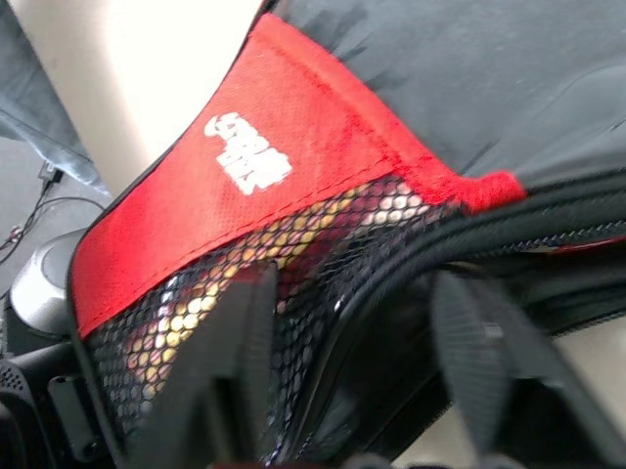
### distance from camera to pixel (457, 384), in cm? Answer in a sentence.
Relative to the camera, pixel (457, 384) sits at a depth of 7.2 centimetres.

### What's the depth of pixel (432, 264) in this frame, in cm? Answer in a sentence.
Pixel (432, 264) sits 7.7 centimetres from the camera.

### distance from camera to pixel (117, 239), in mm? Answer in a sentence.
In camera coordinates, pixel (117, 239) has a depth of 134 millimetres.

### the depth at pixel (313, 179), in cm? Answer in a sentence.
The range from the camera to pixel (313, 179) is 10.2 centimetres.

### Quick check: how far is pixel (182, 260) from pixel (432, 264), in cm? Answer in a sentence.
The 3D distance between pixel (182, 260) and pixel (432, 264) comes to 7.2 centimetres.

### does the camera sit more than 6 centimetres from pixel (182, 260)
yes

